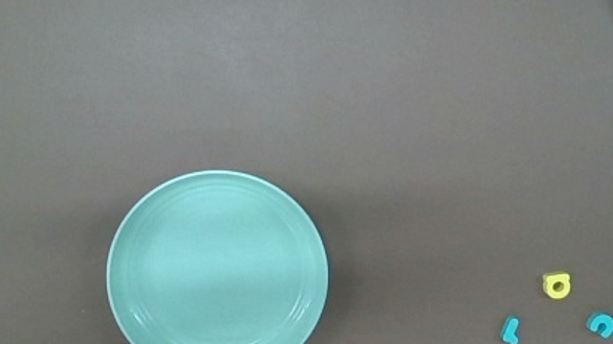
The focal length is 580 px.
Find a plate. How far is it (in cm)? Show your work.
Position in the image: (218, 273)
Opposite edges: (107, 277), (327, 277)
Size in pixels = 327 - 107 = 220 px
Actual size ≈ 19.7 cm
Distance from the camera = focal length × actual size / size in pixels = 580 × 19.7 / 220 = 51.9 cm
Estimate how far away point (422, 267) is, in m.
0.555
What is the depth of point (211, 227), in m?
0.532
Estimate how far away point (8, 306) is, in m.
0.531
